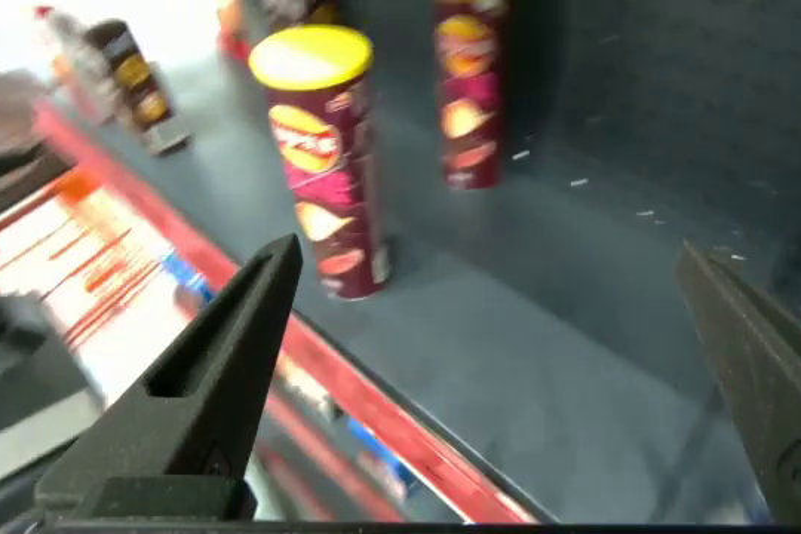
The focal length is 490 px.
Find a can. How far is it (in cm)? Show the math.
Pixel: (466, 138)
Endpoints: (440, 93), (499, 95)
Apparent size = sqrt((499 - 440)^2 + (95 - 93)^2) = 59 px
Actual size: about 5.8 cm
Distance = focal length * actual size / apparent size = 490 * 5.8 / 59 = 48.2 cm
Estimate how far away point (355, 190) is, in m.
0.34
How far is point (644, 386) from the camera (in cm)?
36.8
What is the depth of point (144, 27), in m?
0.79
